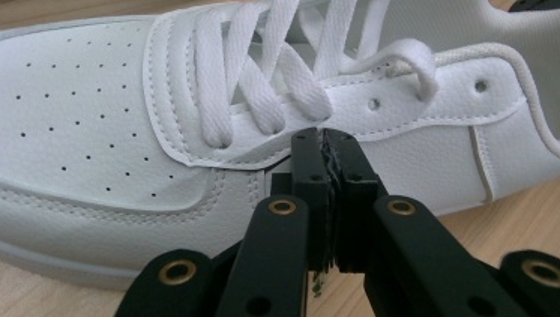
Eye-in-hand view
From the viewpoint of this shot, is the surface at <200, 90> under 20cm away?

yes

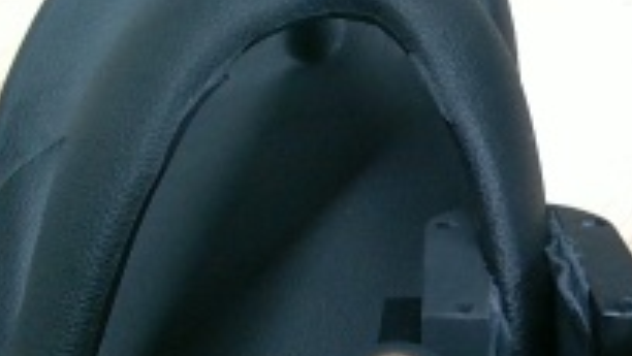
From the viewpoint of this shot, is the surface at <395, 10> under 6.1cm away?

no

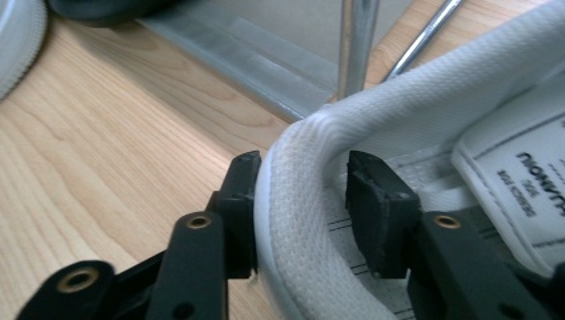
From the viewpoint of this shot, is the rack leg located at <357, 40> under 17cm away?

yes

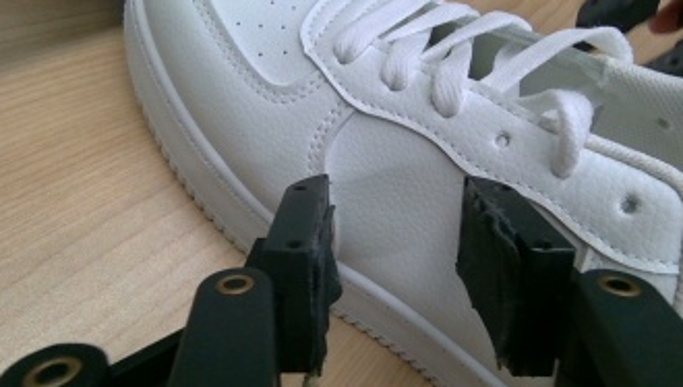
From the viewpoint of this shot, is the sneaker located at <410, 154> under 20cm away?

yes

